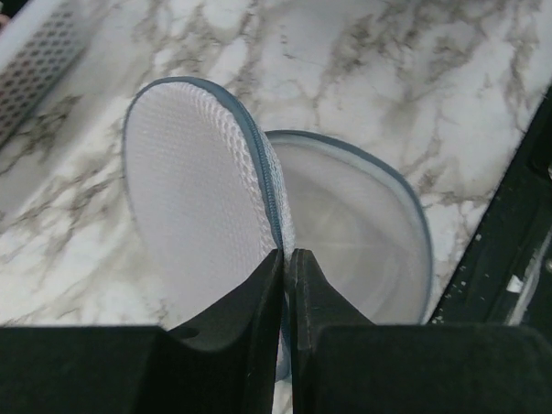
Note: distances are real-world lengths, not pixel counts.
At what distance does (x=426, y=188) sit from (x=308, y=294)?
1.021 ft

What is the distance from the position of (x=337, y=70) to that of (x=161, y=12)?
0.614ft

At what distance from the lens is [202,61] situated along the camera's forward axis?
0.396m

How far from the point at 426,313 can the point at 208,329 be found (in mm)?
295

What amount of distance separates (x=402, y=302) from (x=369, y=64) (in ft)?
0.801

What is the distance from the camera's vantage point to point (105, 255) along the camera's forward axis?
1.116ft

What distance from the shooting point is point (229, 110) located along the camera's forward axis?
0.502 ft

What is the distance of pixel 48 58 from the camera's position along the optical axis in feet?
1.108

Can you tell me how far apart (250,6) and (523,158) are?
1.065 feet

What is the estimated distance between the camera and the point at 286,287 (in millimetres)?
104

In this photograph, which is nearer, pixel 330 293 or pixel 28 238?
pixel 330 293

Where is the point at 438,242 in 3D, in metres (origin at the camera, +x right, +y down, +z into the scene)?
(0.152, 0.033, 0.359)

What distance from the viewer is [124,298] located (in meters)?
0.331

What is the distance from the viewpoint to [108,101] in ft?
1.243

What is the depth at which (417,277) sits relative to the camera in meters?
0.319

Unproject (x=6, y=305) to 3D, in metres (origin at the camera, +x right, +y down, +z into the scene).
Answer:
(-0.210, 0.077, 0.325)

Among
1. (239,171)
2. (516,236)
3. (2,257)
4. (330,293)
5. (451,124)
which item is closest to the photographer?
(330,293)

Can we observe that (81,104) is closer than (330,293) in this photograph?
No

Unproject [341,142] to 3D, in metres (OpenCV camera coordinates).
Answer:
(0.063, -0.061, 0.374)

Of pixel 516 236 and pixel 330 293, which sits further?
pixel 516 236

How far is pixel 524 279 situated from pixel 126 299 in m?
0.354

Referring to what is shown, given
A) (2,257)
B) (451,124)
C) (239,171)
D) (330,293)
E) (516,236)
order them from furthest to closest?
(451,124), (516,236), (2,257), (239,171), (330,293)

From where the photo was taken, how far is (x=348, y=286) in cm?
33.1
